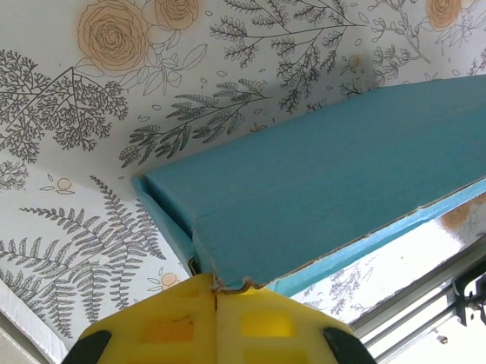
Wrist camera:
Is the teal box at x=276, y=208 positioned to the left or right of the gripper in this frame? Answer in a sentence.

With respect to the fingers, the teal box is located on the right.

Vertical misalignment, gripper frame, to the teal box: how much and which way? Answer in a sentence.

The gripper's vertical error to the teal box, expressed in its own frame, is 15 millimeters up.

distance from camera to the teal box? Answer in a sentence.

By my estimate, the teal box is 104 millimeters from the camera.

